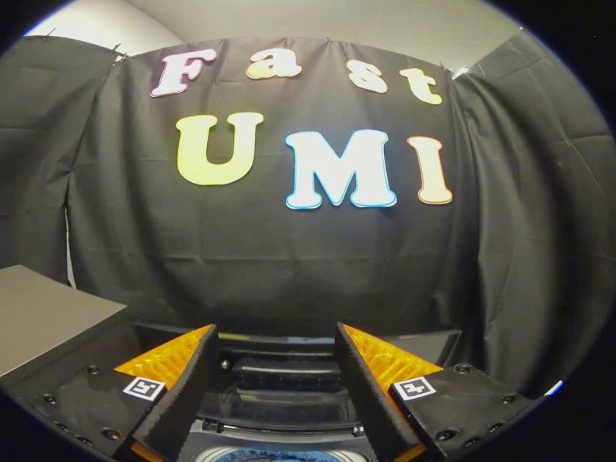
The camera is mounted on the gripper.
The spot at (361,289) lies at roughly 77.3 centimeters from the camera.
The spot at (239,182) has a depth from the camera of 77.5 centimeters.
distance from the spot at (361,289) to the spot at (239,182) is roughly 58.1 centimeters
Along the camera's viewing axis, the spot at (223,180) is 77.2 centimeters out.
